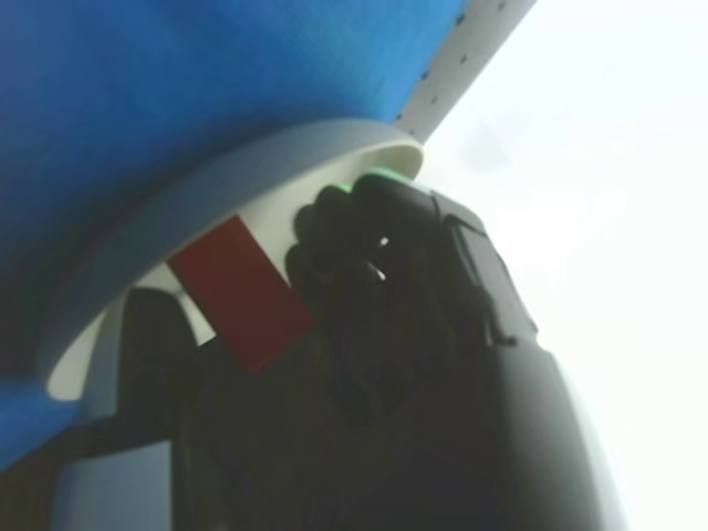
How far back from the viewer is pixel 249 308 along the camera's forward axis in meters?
0.121

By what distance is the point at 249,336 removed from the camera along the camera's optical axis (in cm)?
12.0

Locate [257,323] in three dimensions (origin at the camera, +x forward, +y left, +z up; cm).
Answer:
(12.0, 4.0, -1.4)

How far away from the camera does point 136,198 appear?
4.16 inches

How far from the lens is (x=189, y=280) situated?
0.120m

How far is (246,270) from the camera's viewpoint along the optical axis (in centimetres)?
12.2

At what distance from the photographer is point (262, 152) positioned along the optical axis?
101 millimetres

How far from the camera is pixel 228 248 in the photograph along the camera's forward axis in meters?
0.122

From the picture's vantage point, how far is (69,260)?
10.9cm

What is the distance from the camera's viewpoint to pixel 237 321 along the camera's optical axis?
120mm

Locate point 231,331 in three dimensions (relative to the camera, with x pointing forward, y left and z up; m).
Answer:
(0.120, 0.048, -0.016)

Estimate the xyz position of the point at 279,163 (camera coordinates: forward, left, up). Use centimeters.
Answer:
(9.7, 2.6, 3.2)
